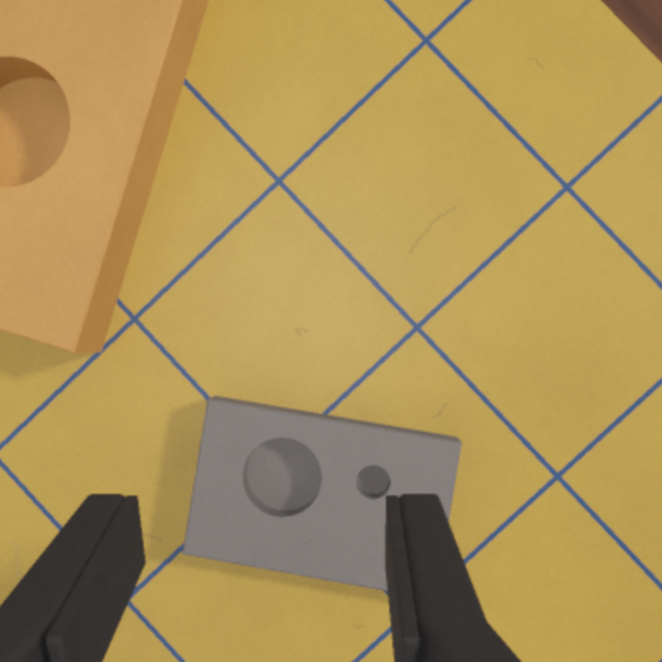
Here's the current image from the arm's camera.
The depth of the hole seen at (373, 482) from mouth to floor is 0.005 m.
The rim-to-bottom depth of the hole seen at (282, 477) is 0.006 m.
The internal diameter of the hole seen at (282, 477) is 0.019 m.
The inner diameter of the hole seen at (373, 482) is 0.008 m.
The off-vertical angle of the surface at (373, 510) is 90°.
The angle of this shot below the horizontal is 87°.
